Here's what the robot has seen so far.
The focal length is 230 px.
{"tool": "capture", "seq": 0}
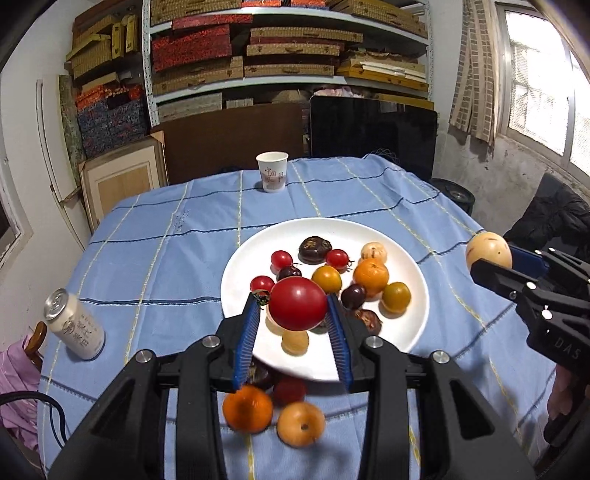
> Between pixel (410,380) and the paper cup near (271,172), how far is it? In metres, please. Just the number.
0.48
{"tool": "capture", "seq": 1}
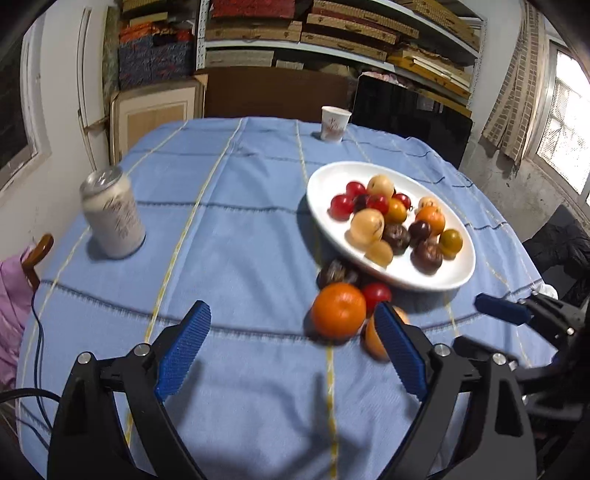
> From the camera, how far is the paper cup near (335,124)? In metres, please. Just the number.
0.47
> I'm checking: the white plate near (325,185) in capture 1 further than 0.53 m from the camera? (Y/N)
N
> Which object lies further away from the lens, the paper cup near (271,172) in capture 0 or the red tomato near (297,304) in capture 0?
paper cup
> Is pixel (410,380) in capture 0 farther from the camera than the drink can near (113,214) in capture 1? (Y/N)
N
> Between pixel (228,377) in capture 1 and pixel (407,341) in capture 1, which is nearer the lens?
pixel (407,341) in capture 1
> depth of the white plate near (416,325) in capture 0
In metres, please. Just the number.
0.21
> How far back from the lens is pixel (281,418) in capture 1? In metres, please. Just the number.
0.13
